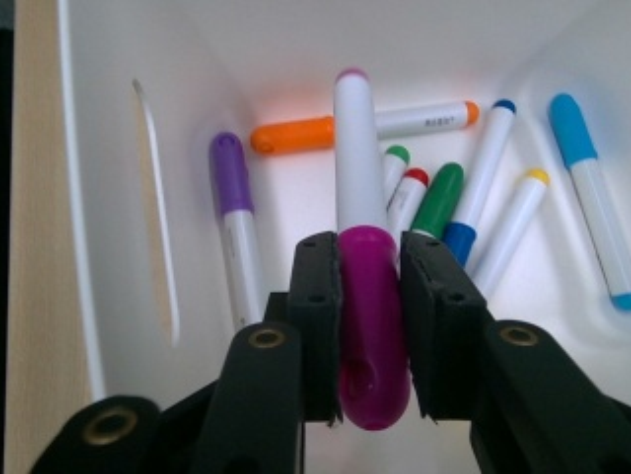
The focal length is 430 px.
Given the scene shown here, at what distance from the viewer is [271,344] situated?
0.07 meters

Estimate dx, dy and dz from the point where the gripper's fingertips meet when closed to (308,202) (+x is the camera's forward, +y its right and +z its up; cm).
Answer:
(12.7, -1.7, 2.6)

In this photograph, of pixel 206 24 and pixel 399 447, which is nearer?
pixel 206 24

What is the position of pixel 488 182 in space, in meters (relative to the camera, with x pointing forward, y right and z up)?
(0.237, 0.097, 0.031)

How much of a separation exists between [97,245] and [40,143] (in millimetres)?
195

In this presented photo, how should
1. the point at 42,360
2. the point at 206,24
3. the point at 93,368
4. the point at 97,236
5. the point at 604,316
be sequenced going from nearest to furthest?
the point at 93,368 < the point at 97,236 < the point at 206,24 < the point at 42,360 < the point at 604,316

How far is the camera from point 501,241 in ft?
0.78

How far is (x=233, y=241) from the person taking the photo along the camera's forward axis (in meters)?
0.21

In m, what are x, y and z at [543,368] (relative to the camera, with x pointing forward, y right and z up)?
(0.059, 0.032, -0.019)

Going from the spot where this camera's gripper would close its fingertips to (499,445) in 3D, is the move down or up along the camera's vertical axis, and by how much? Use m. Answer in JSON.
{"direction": "down", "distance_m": 0.026}

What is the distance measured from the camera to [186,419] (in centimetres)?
6.2

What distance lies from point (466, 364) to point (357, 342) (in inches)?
0.90

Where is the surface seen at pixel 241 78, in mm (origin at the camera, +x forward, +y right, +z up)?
(211, -36, 78)

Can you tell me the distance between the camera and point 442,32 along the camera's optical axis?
0.21m

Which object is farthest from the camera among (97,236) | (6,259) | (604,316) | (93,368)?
(6,259)

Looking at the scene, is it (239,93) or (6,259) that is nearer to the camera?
(239,93)

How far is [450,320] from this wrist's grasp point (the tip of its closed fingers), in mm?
43

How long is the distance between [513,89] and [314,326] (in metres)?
0.25

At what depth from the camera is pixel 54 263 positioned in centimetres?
22.2

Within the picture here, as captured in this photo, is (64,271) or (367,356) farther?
(64,271)

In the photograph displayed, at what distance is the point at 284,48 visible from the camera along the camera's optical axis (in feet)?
0.66

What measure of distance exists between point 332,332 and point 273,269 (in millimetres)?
158

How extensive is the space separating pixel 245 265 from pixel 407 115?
12.5 cm

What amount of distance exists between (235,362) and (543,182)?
237 mm

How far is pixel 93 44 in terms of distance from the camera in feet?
0.34

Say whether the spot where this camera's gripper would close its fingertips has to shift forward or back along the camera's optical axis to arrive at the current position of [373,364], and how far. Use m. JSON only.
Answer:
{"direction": "back", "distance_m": 0.027}

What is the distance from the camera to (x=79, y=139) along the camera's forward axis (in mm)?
86
